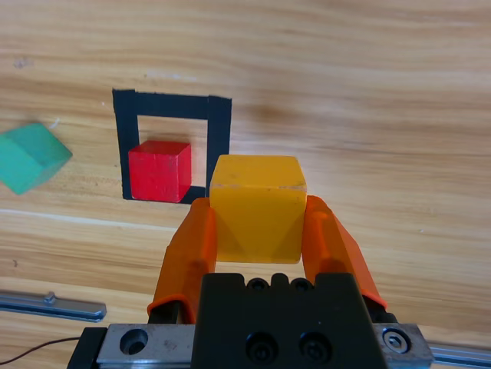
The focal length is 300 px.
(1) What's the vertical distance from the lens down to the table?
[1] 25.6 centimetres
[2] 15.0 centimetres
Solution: [1] 25.6 centimetres
